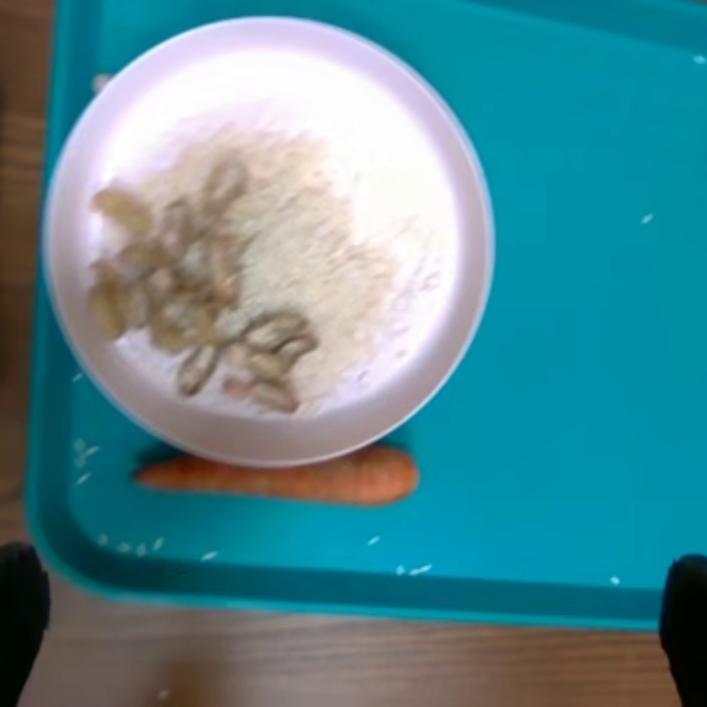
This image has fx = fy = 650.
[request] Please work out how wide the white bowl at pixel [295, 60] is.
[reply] approximately 18.7 cm
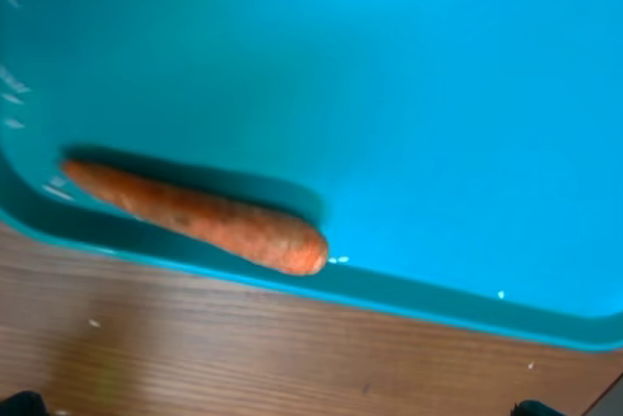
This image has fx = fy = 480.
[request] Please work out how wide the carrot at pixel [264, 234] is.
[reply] approximately 2.1 cm
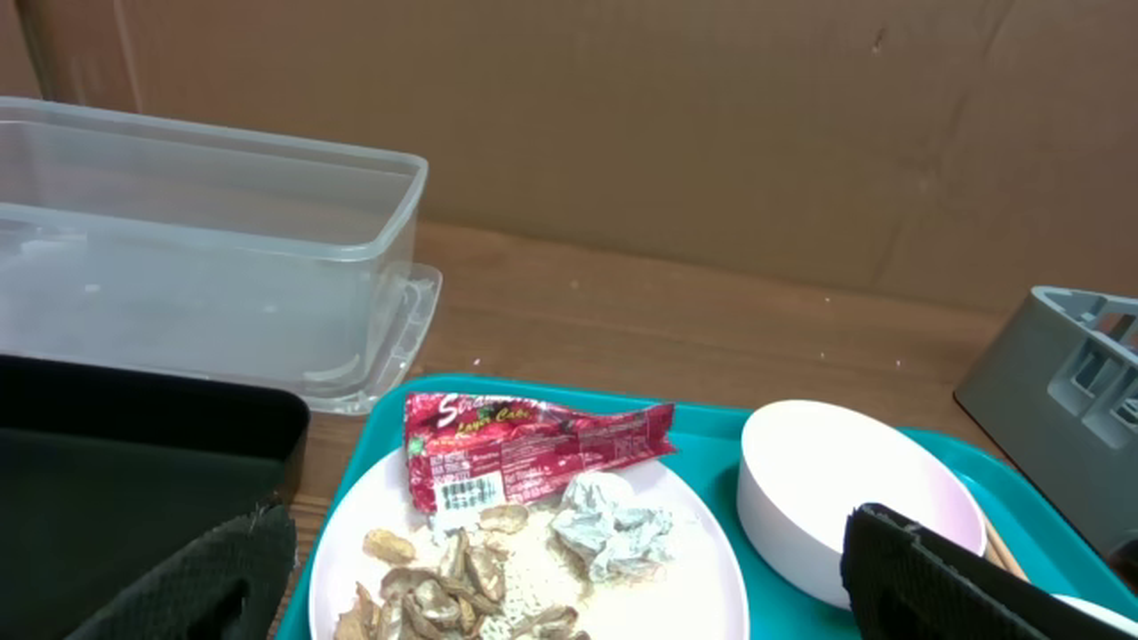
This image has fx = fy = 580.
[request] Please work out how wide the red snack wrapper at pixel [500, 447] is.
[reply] approximately 4.7 cm
